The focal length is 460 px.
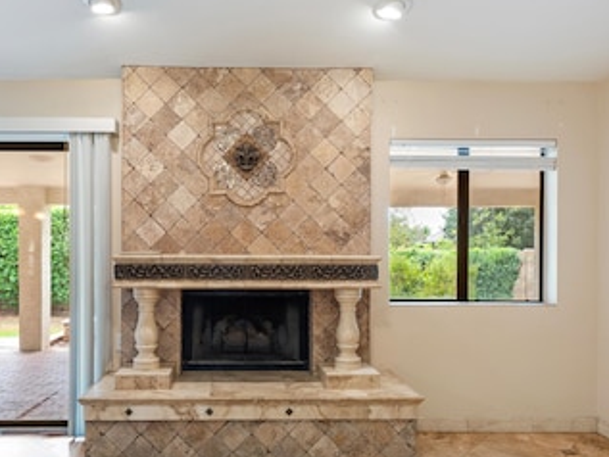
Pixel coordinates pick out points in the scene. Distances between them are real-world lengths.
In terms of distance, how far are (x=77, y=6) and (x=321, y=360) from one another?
110 inches

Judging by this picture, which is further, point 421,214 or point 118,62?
point 421,214

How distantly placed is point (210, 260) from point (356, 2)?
1.78 metres

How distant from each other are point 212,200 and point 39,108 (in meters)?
1.46

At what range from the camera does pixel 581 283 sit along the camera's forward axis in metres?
3.74

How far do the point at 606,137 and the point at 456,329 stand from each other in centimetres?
176

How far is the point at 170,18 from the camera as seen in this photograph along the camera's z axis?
2860 mm

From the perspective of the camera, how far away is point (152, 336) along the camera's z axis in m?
2.91

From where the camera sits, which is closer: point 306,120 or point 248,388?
point 248,388

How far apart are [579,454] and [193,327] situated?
2.73 metres

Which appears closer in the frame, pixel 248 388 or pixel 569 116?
pixel 248 388

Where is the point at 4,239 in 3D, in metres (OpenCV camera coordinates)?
(-2.38, 0.09, 3.35)

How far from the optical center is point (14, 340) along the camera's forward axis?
3.37 m

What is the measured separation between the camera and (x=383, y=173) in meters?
3.58

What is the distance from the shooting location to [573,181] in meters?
3.79

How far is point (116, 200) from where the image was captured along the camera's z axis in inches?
130

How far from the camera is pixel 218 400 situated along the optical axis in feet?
8.75

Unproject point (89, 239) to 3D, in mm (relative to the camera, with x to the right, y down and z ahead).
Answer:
(-1591, 84, 3185)

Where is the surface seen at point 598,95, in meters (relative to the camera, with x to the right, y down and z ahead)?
(2.12, -0.96, 3.84)

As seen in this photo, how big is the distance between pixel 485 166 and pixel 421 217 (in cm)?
59

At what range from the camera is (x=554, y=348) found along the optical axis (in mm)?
3676
